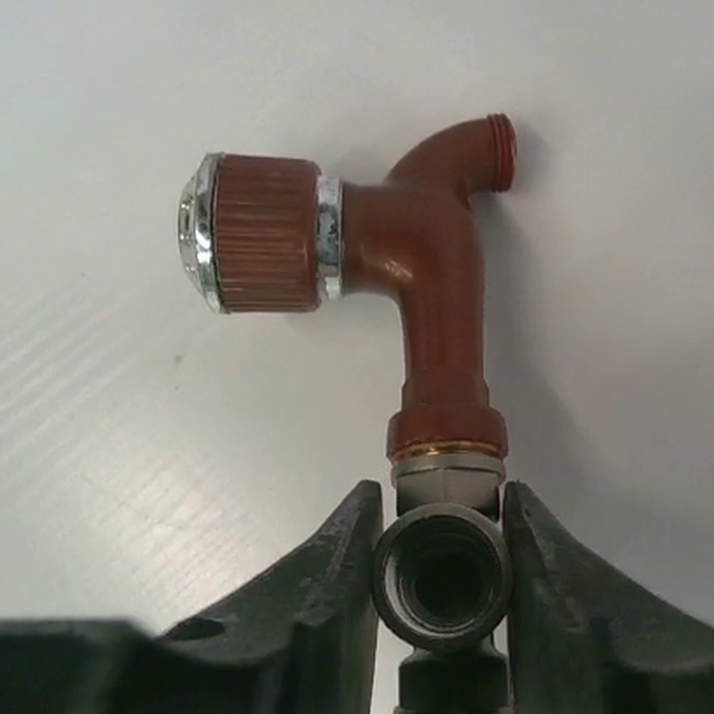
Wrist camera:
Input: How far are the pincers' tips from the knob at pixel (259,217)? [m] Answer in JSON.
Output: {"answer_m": 0.076}
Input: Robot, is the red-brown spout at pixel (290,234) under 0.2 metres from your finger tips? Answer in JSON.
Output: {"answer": true}
